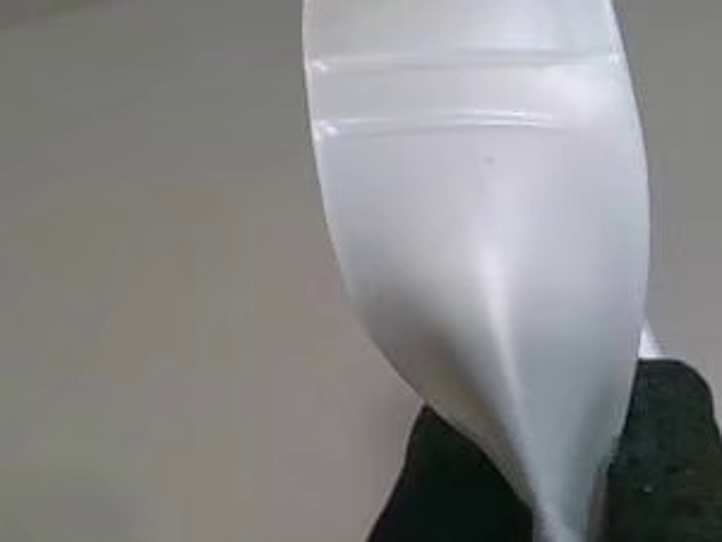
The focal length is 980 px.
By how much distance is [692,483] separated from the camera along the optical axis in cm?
6.7

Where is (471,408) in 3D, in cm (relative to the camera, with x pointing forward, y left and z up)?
(7.5, -0.9, -1.1)

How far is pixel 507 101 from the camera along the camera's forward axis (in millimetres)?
88

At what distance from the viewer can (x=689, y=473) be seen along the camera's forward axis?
6.8cm

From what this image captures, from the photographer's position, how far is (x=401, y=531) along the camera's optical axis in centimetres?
6.9

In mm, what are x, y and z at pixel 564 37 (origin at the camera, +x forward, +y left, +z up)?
(94, -20, 22)

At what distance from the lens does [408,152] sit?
0.09m

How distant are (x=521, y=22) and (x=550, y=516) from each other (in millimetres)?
49

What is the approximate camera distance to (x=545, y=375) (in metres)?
0.07

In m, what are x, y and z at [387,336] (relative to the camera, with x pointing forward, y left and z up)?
(0.081, -0.002, -0.006)

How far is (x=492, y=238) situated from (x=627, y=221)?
1.3cm

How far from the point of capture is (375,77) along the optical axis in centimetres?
9.2

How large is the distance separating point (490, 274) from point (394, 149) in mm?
15

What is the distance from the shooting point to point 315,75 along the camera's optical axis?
93 mm

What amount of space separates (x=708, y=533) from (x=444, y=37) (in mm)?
53

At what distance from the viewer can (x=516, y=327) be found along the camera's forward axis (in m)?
0.08
